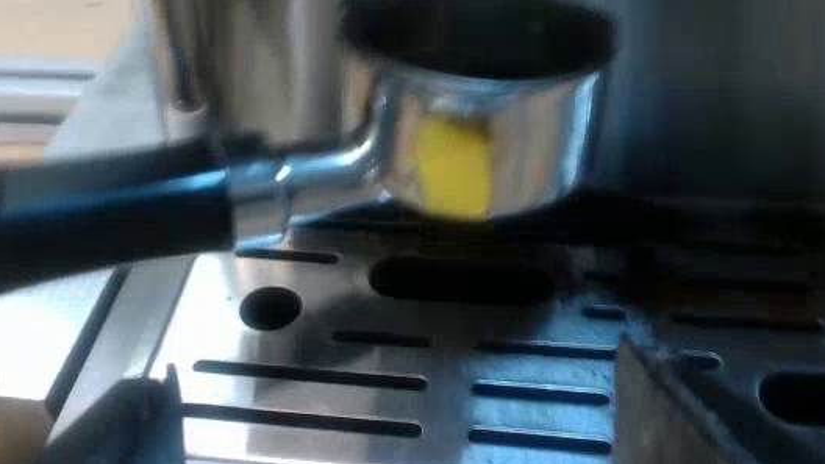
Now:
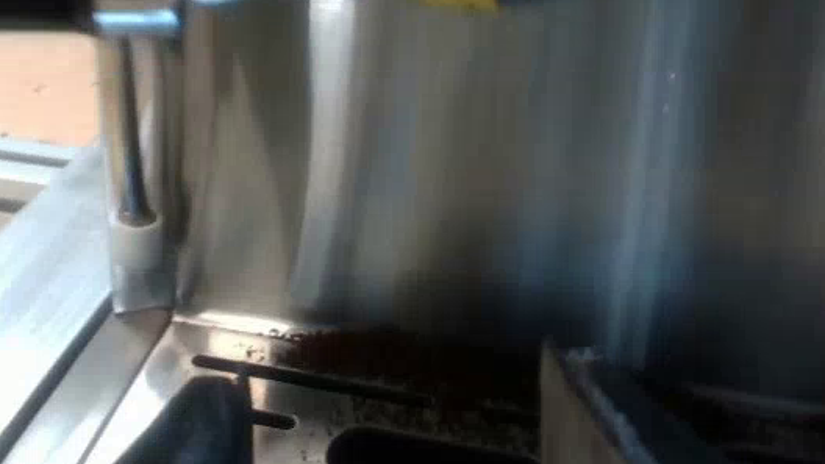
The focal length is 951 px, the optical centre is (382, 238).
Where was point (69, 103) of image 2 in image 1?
[74, 24]
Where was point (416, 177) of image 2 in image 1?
hidden
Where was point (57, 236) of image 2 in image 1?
[105, 135]
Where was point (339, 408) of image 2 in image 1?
[373, 243]
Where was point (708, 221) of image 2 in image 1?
[659, 57]
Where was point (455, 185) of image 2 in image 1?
hidden
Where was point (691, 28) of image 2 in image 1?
out of view
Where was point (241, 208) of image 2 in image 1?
[272, 89]
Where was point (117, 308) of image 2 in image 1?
hidden
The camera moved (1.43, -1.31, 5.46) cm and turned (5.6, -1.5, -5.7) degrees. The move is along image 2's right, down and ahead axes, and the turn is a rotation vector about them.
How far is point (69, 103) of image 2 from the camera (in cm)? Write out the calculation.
Match in image 1: (74, 24)
Lens distortion: small
Without the rotation = (74, 24) rotated by (-5.6, 1.5, 5.7) degrees = (124, 94)
Shift in x = 124 − 69 = 55 px
Pixels from centre = 124 − 382 = -258 px
Depth = (focal length × move right − pixels from centre × move ahead) ÷ shift = (951 × 1.43 − (-258) × 5.46) ÷ 55 = (1359.93 − (-1408.68)) ÷ 55 = 2768.61 ÷ 55 = 50.3 cm
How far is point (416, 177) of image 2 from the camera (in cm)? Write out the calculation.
Match in image 1: hidden, so can't triangulate
Estimated depth ≈ 24.6 cm
